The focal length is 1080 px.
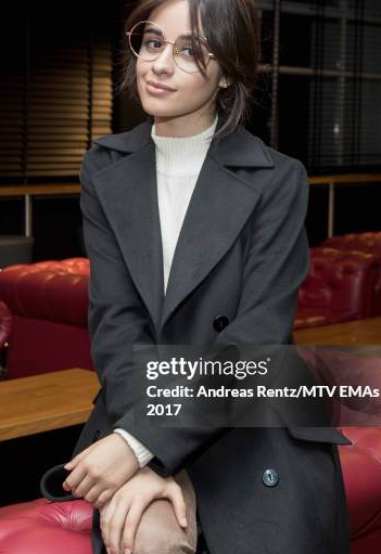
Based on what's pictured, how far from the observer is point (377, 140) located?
459 inches

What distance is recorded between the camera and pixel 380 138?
11.7 meters

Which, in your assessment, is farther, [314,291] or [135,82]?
[314,291]

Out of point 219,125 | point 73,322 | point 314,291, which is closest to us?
point 219,125

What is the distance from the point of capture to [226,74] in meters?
1.84

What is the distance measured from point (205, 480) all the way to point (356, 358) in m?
1.33

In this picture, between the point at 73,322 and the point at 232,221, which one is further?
the point at 73,322

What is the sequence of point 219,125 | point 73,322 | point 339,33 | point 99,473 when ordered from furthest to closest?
point 339,33 → point 73,322 → point 219,125 → point 99,473

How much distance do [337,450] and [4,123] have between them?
7037 mm

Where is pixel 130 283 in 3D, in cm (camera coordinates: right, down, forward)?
(-10, 1, 180)

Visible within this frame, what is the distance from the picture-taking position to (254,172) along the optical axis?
6.01 feet

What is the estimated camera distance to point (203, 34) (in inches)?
69.3

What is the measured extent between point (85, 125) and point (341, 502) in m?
7.51

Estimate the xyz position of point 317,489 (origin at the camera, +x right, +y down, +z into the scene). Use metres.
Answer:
(0.20, 0.34, 1.71)

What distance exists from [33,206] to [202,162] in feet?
22.5

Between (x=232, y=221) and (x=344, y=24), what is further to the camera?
(x=344, y=24)

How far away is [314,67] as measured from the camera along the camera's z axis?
10.9 m

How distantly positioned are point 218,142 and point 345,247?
5335 mm

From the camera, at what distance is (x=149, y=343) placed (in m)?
1.78

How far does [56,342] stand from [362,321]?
151 centimetres

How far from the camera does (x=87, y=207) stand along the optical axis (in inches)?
74.7

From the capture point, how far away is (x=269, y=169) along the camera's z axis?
5.97ft

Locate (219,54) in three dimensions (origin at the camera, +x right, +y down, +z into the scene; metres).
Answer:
(0.05, -0.36, 1.77)
